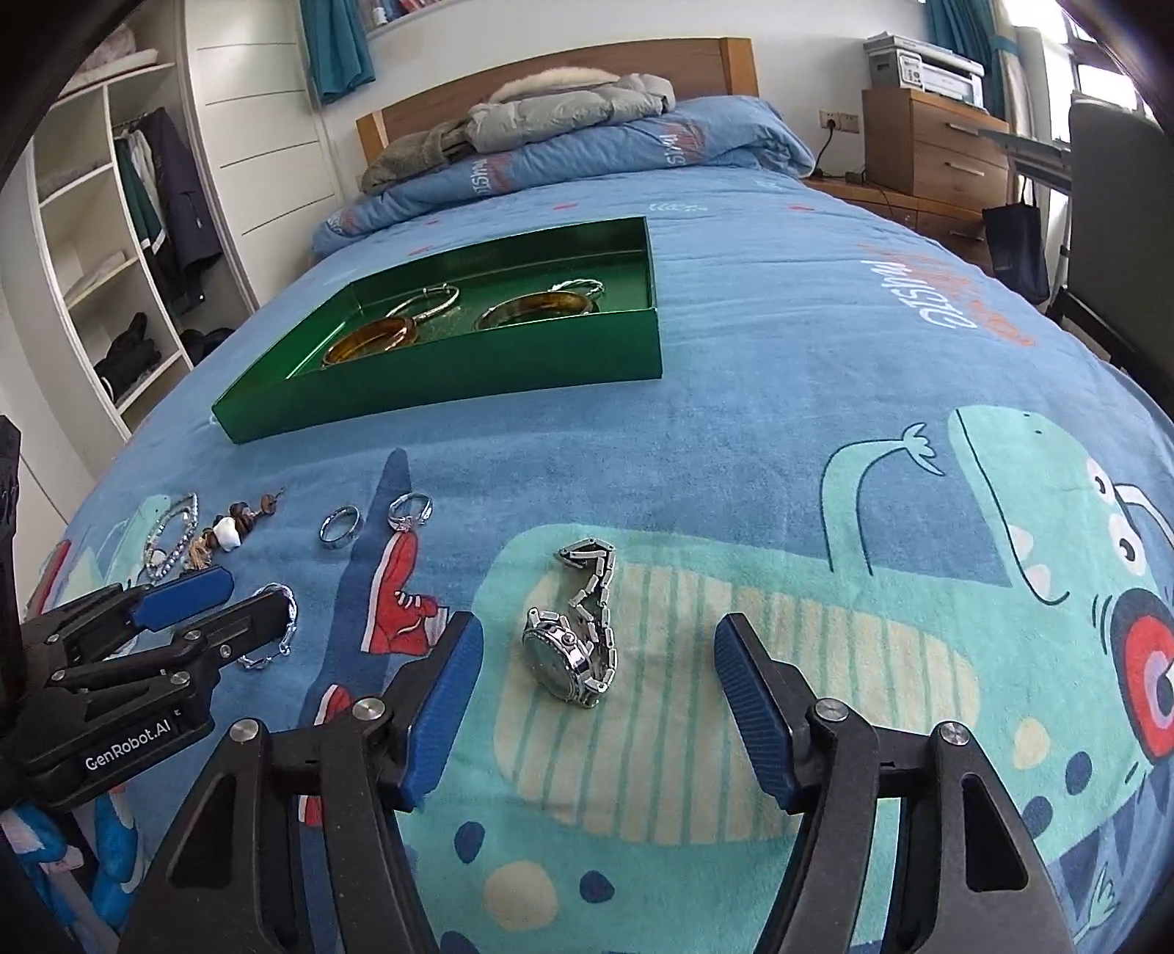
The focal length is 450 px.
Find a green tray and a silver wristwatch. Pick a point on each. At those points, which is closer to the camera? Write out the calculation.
Green tray: at (287, 389), depth: about 21.4 cm
Silver wristwatch: at (572, 667), depth: about 10.8 cm
Compare the depths: 10.8 < 21.4
Answer: silver wristwatch
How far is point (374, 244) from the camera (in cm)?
90.3
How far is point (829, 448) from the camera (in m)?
0.150
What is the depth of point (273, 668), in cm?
12.7
